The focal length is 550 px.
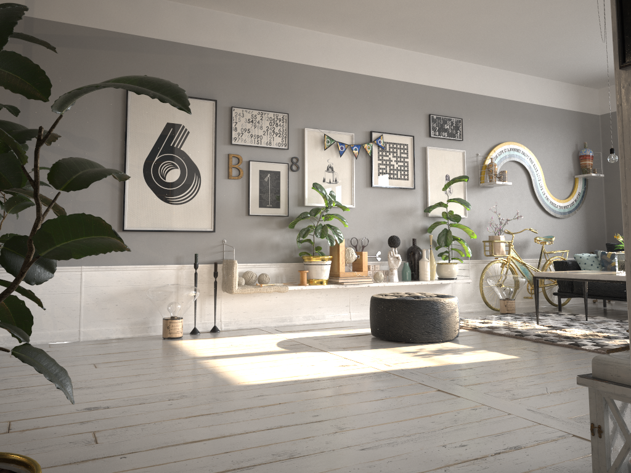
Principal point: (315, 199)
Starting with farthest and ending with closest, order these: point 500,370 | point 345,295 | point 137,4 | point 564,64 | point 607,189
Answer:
point 607,189, point 564,64, point 345,295, point 137,4, point 500,370

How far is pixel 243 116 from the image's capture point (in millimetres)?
5216

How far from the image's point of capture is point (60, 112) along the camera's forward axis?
0.99 meters

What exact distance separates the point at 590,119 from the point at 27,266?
26.6ft

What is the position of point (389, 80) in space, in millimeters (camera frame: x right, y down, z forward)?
(823, -1329, 6092)

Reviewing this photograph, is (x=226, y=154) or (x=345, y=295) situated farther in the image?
(x=345, y=295)

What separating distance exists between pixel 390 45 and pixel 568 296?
11.5 feet

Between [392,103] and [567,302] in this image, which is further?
[567,302]

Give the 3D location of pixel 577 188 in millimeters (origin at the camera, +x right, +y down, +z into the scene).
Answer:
(3548, -142, 7378)

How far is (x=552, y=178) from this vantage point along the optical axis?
284 inches

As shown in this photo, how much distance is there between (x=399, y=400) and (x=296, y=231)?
9.53 ft

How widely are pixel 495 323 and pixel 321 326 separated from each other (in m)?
1.65

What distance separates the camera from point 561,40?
19.6 feet

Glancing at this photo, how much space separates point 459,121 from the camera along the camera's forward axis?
6.50 meters

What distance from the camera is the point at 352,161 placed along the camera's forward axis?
18.9ft

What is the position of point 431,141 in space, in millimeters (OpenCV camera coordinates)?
(1343, -663, 6302)

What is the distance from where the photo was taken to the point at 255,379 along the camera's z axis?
3.06 metres

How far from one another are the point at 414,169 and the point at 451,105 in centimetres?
101

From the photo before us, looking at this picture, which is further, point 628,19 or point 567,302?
point 567,302

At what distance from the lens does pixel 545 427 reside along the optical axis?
222 cm

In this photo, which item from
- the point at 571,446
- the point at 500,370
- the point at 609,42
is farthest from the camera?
the point at 609,42

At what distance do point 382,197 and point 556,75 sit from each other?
10.4 feet

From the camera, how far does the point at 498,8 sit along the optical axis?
17.0 ft
